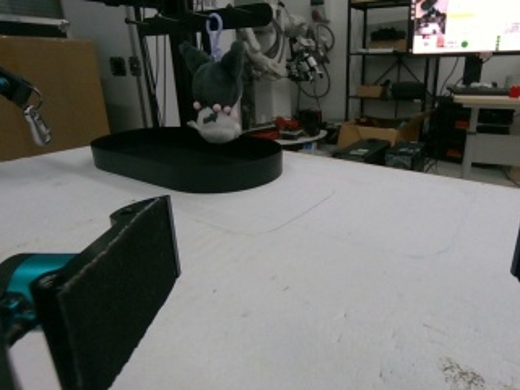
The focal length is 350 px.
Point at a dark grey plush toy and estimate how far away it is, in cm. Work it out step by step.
Pixel: (216, 75)
Edge pixels: (212, 58), (215, 142)
Span in pixels = sqrt((215 - 212)**2 + (142 - 58)**2) = 84 px
Physical span ~ 10.8 cm
Distance from the camera = focal length * physical span / span in pixels = 350 * 10.8 / 84 = 45.0 cm
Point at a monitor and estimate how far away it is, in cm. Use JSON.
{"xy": [457, 26], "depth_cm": 153.1}
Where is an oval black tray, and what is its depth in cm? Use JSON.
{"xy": [160, 166], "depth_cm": 39.8}
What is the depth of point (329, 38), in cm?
328.3
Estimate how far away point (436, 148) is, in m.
2.805
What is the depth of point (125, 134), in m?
0.563
